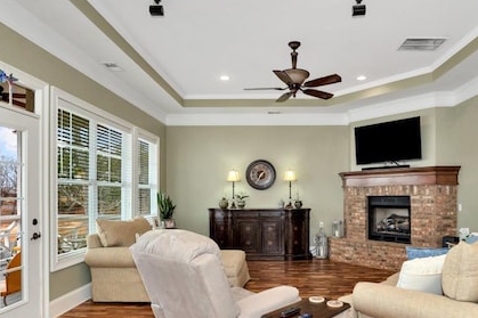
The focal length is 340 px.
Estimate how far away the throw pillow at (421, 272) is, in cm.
220.3
